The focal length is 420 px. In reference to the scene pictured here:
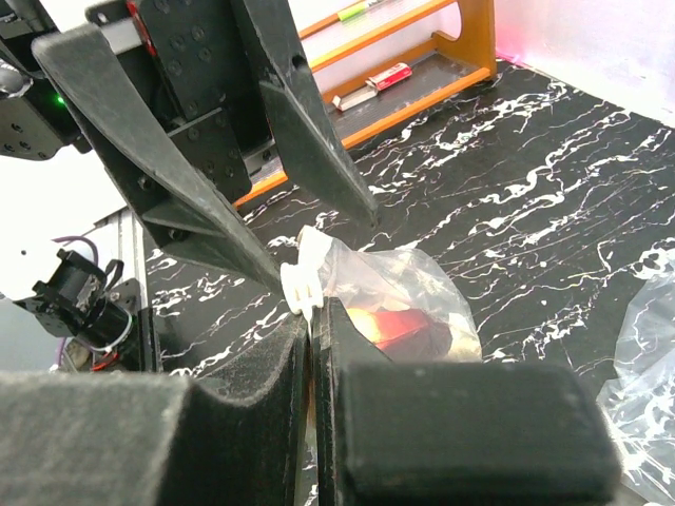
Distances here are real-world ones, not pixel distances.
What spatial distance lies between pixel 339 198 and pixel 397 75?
0.647 metres

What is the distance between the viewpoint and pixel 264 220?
644 millimetres

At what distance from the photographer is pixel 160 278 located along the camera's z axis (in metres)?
0.634

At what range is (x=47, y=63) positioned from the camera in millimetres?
135

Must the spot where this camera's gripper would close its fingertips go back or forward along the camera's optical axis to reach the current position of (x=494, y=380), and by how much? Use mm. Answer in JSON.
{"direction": "back", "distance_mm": 116}

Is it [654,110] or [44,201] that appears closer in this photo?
[654,110]

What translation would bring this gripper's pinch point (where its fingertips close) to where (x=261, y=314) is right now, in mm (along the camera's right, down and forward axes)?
(-90, 56, 377)

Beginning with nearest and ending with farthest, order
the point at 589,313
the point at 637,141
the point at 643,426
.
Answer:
1. the point at 643,426
2. the point at 589,313
3. the point at 637,141

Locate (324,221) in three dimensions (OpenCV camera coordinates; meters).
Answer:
(-0.020, -0.050, 0.598)

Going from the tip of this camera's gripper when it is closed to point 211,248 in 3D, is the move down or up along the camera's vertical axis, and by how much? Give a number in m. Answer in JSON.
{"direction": "up", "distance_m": 0.021}

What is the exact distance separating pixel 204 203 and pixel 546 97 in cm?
62.6

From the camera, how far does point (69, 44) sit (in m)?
0.137

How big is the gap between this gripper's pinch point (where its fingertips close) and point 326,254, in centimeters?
3.8

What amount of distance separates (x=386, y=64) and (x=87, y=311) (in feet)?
2.141

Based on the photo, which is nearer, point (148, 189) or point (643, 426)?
point (148, 189)

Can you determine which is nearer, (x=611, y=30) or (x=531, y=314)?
(x=531, y=314)

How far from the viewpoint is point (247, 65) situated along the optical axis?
19.4cm

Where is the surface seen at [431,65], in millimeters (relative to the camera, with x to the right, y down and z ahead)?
(174, -354, 765)

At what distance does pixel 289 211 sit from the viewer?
63.9cm

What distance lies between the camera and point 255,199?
68.5 cm

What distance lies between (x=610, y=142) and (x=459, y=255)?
0.830 ft

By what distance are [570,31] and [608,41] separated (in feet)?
0.210

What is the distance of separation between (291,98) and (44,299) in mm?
430

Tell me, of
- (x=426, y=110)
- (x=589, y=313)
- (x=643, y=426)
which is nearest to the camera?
(x=643, y=426)

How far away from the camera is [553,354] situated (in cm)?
38.4

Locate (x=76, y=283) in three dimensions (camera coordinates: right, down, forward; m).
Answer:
(-0.309, 0.031, 0.485)

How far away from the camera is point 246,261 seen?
17.2 cm
